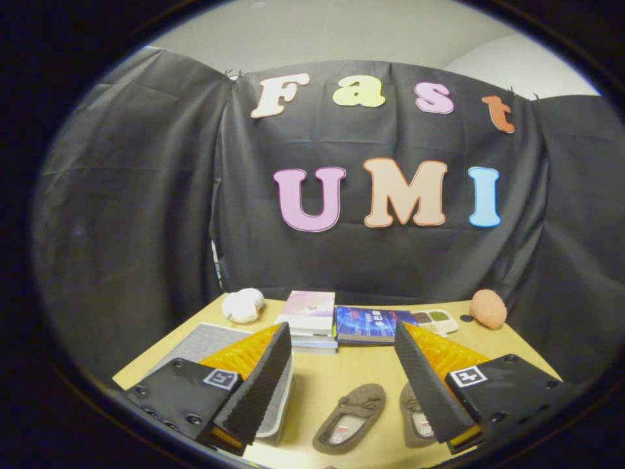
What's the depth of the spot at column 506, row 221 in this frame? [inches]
around 26.6 inches

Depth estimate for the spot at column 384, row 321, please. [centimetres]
around 56.5 centimetres

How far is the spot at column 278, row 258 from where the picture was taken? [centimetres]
around 93.7 centimetres

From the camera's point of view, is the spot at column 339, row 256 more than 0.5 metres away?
yep

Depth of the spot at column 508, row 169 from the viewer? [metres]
around 0.642 metres

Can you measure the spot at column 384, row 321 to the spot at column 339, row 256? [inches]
around 15.5 inches

